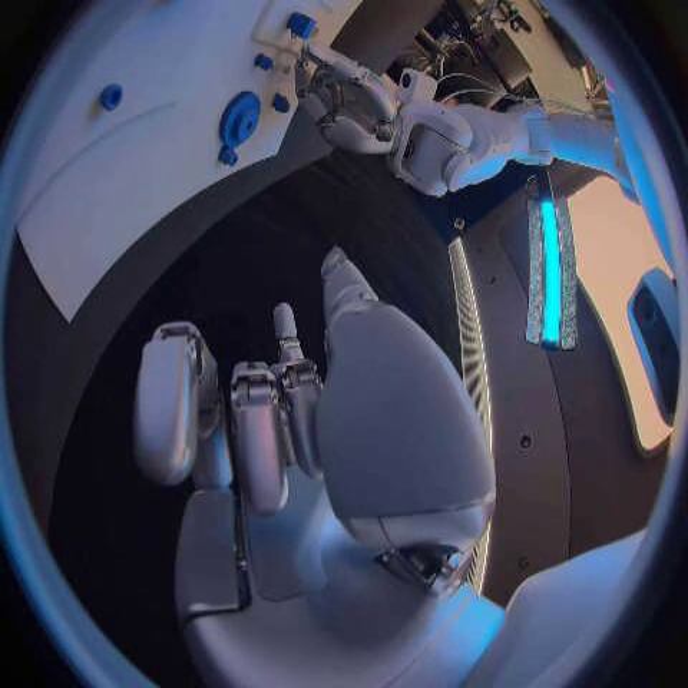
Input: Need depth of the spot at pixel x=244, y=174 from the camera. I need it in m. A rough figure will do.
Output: Approximately 0.27 metres.
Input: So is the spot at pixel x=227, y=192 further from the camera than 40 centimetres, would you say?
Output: No.
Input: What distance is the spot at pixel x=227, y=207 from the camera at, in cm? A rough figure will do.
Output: That's 29 centimetres.
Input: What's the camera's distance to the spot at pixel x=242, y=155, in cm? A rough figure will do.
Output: Roughly 22 centimetres from the viewpoint.
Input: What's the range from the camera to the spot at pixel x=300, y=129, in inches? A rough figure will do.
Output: The depth is 12 inches.
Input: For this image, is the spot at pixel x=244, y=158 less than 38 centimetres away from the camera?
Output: Yes.
